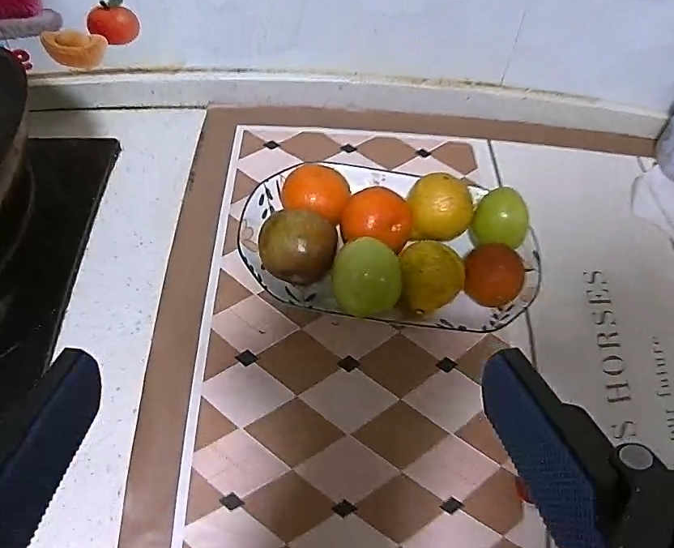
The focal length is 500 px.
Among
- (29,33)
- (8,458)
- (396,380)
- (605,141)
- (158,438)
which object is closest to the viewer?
(8,458)

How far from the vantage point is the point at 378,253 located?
1.249 feet

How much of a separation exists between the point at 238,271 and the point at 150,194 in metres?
0.13

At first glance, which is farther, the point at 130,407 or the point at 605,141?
the point at 605,141

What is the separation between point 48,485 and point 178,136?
50.0cm

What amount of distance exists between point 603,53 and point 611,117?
0.10 metres

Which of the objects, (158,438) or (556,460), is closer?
(556,460)

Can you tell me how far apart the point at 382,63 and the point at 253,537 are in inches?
19.05

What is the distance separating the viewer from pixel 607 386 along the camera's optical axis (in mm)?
413

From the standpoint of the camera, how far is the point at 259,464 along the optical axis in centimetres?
36.3

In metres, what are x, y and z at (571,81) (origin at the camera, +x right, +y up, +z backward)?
(0.294, 0.224, -0.529)

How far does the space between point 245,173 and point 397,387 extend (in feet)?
0.87

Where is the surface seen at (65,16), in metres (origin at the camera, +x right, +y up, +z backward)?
(-0.298, 0.278, -0.434)

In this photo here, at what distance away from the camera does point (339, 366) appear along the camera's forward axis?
1.345 ft

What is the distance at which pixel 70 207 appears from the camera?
0.46m

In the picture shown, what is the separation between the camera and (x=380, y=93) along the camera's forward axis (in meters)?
0.54

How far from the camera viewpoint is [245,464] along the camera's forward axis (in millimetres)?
362

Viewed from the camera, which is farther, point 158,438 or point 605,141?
point 605,141

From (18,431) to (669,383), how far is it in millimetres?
528

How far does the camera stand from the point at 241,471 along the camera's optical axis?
359 mm

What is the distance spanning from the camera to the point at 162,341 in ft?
1.33

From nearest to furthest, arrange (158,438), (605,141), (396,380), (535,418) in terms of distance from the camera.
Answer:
(535,418) → (158,438) → (396,380) → (605,141)

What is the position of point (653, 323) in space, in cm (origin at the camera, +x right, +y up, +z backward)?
(33.4, -6.2, -44.7)
